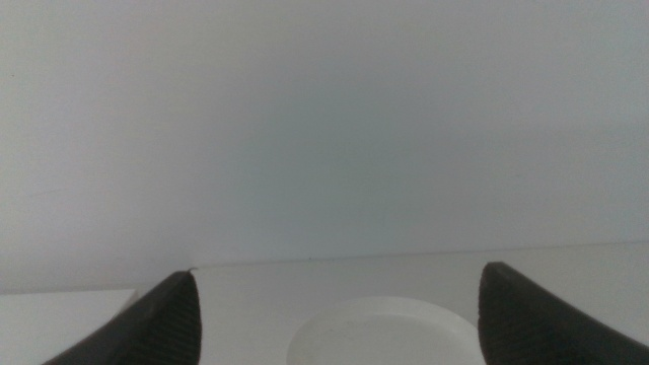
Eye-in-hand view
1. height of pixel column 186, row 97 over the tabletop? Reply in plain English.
It's 24.0 centimeters up.
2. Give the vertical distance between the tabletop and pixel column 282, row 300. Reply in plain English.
Its height is 0.0 centimeters.
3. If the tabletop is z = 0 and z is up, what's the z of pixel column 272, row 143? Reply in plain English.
It's 17.3 centimeters up.
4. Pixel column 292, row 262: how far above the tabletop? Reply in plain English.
Its height is 0.0 centimeters.
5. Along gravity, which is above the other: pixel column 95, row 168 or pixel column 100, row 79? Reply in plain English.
It's pixel column 100, row 79.
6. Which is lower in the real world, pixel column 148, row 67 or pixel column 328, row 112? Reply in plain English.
It's pixel column 328, row 112.
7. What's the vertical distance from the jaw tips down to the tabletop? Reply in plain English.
I'd estimate 22.5 centimeters.
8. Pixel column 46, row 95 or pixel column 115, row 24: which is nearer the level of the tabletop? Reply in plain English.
Pixel column 46, row 95 is lower.
